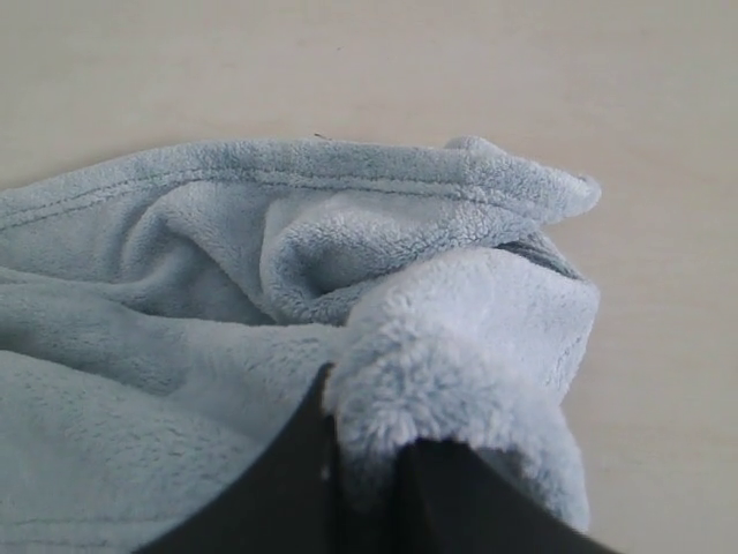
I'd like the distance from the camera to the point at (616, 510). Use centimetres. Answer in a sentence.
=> The distance from the camera to the point at (616, 510) is 25.5 centimetres.
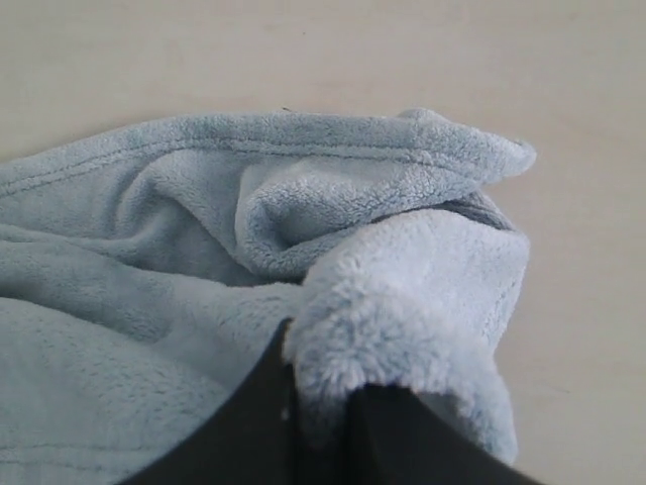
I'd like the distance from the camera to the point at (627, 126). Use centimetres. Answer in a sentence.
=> The distance from the camera to the point at (627, 126) is 29.5 centimetres.
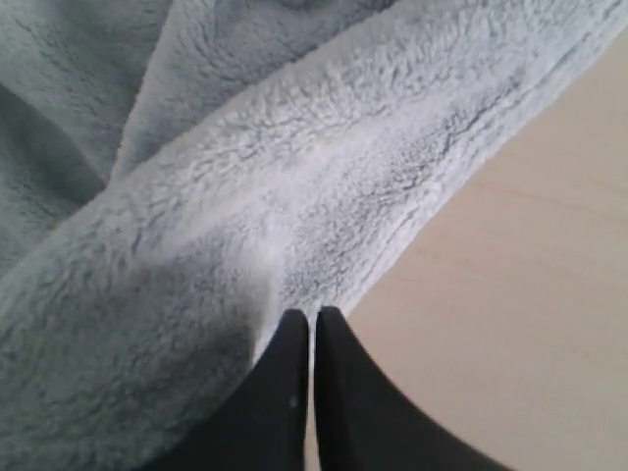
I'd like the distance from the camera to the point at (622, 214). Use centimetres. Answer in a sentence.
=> The distance from the camera to the point at (622, 214) is 15.0 centimetres.
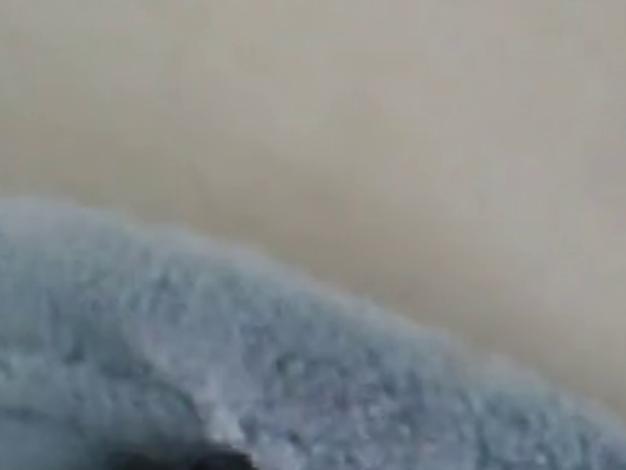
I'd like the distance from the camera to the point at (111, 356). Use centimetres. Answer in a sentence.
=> The distance from the camera to the point at (111, 356) is 12.1 centimetres.
